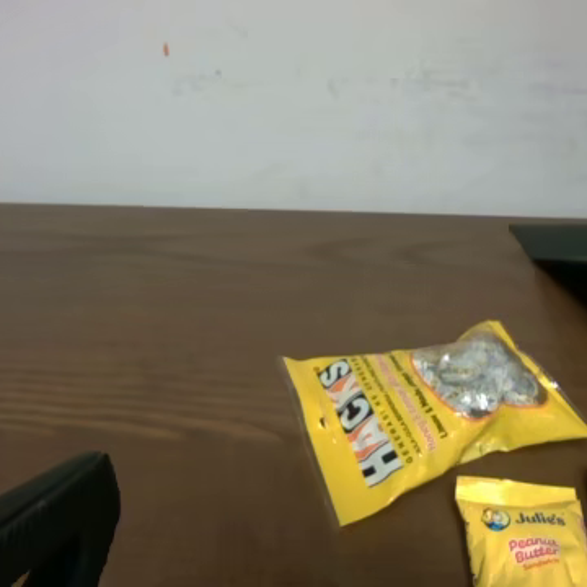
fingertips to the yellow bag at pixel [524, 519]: 81 millimetres right; 137 millimetres down; 110 millimetres forward
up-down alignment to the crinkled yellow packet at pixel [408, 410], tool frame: 119 millimetres down
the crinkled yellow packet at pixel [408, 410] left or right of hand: right
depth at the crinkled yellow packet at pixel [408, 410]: 300 millimetres
